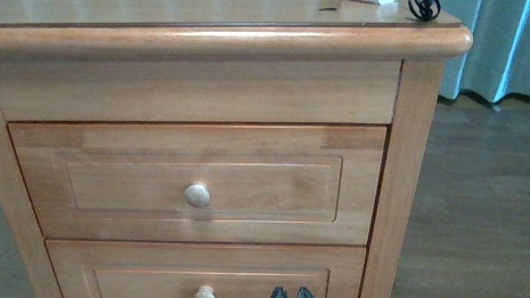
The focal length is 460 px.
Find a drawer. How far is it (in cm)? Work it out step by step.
Pixel: (103, 182)
Edge pixels: (26, 182), (377, 186)
Apparent span = sqrt((377 - 26)^2 + (186 - 182)^2) = 351 px
True span ≈ 36.8 cm
Distance = focal length * true span / apparent span = 460 * 36.8 / 351 = 48.2 cm
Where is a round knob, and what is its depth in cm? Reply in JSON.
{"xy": [197, 193], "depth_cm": 46.5}
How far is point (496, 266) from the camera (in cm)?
85.0
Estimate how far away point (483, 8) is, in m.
1.361
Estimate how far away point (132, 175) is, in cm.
47.1
